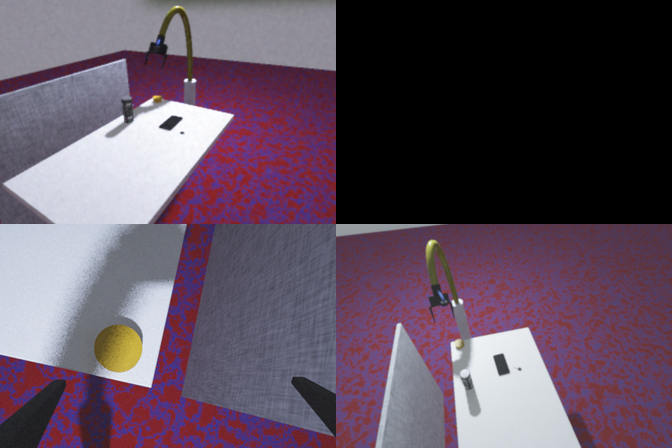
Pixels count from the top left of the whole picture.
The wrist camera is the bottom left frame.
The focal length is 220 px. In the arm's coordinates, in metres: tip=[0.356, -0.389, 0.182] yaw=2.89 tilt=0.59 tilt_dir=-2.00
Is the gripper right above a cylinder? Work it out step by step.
Cylinder: at (118, 348)
Where the gripper would land: (144, 381)
Gap right in the image ≈ -0.035 m
Gap up in the image ≈ 0.043 m
Image right, in the arm's axes = (cos(yaw), sin(yaw)) = (cos(2.89), sin(2.89)) = (-0.969, 0.249)
Image up, in the arm's axes = (-sin(yaw), cos(yaw)) = (-0.249, -0.969)
Move = gap right × image right + gap up × image up = -0.035 × (-0.969, 0.249) + 0.043 × (-0.249, -0.969) = (0.023, -0.050) m
New position = tip + move = (0.356, -0.389) + (0.023, -0.050) = (0.379, -0.439) m
Distance to move = √(0.023² + (-0.050)²) = 0.055 m
Lined up (within 0.02 m)? 0.055 ≥ 0.02, so no
